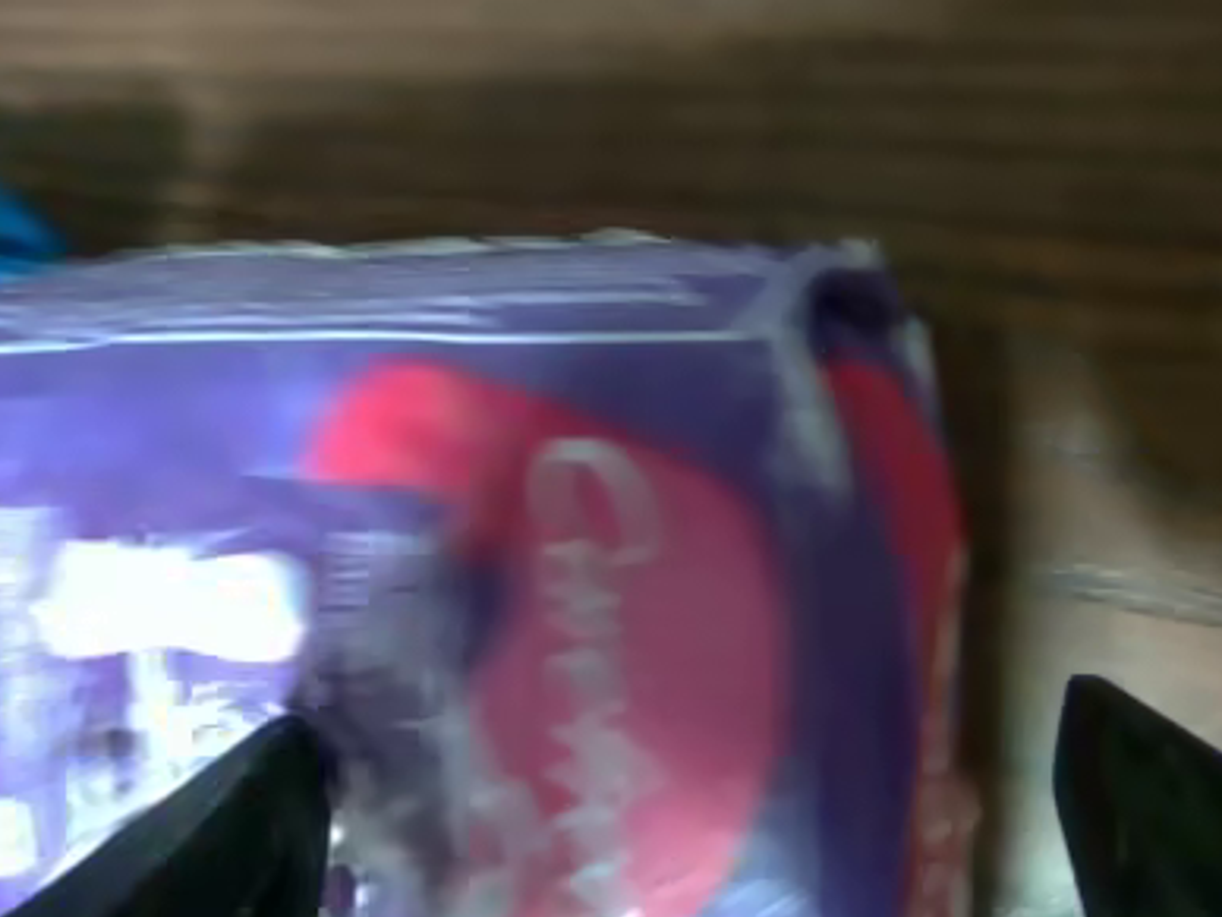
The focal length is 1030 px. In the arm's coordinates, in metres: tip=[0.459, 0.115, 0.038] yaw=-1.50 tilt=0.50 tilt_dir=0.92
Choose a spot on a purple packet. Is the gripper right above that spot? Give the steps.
Purple packet: pixel (455, 606)
Going straight down, the gripper lands at: (659, 787)
Gap right in the image ≈ -0.015 m
Gap up in the image ≈ 0.019 m
Image right, in the arm's axes = (cos(yaw), sin(yaw)) = (cos(-1.50), sin(-1.50)) = (0.071, -0.997)
Image up, in the arm's axes = (-sin(yaw), cos(yaw)) = (0.997, 0.071)
Move = gap right × image right + gap up × image up = -0.015 × (0.071, -0.997) + 0.019 × (0.997, 0.071) = (0.018, 0.016) m
Target = tip + move = (0.459, 0.115) + (0.018, 0.016) = (0.477, 0.131) m
Distance to move = √(0.018² + 0.016²) = 0.024 m
Lined up (within 0.02 m)? 0.024 ≥ 0.02, so no
